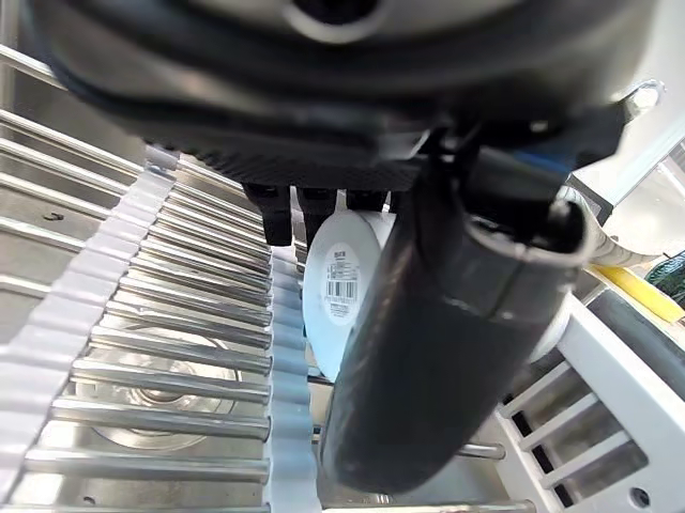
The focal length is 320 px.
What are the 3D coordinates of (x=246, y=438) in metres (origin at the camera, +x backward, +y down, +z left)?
(-0.119, 0.063, 0.040)

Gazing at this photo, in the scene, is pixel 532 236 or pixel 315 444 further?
pixel 315 444

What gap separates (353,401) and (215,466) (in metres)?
0.064

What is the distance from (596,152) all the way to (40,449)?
0.151m

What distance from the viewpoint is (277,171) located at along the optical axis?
0.084 metres

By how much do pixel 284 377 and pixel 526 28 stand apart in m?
0.139

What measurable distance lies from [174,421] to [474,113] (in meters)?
0.122

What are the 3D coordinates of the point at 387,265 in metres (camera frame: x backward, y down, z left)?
(-0.066, 0.000, -0.006)

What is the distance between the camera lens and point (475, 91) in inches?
1.92

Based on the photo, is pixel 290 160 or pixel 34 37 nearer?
pixel 34 37

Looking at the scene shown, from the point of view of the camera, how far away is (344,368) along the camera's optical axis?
3.03 inches

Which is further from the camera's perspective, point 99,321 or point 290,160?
point 99,321

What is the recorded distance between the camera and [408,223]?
0.061m

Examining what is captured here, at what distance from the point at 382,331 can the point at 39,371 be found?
0.118 metres

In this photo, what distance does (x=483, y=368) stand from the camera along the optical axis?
2.56 inches

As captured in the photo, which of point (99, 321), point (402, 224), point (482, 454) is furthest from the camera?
point (482, 454)

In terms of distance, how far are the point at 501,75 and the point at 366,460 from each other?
0.085m

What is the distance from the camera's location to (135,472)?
0.095m

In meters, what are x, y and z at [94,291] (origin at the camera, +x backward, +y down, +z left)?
(-0.135, 0.010, 0.108)

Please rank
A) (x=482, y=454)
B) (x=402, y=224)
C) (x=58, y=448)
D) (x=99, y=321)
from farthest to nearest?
(x=482, y=454), (x=99, y=321), (x=58, y=448), (x=402, y=224)

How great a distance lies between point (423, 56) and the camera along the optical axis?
0.046 m

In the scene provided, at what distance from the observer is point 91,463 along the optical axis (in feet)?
0.303

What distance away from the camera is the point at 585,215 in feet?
0.206
